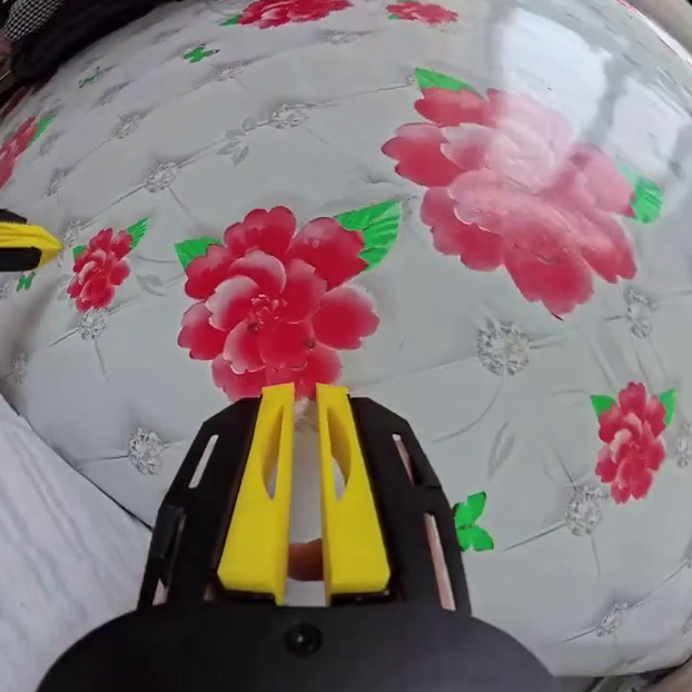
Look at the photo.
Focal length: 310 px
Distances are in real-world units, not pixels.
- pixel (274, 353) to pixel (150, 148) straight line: 32.9 cm
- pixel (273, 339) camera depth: 25.5 cm
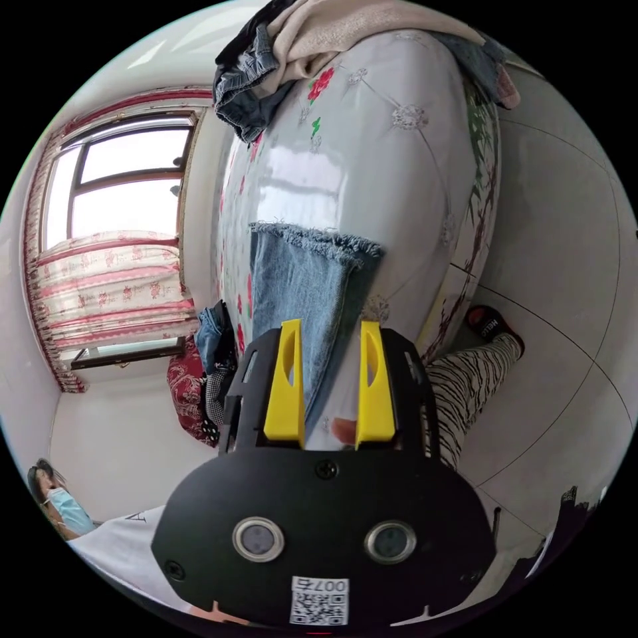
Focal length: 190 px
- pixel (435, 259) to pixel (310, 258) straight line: 18.5 cm
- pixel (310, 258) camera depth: 28.4 cm
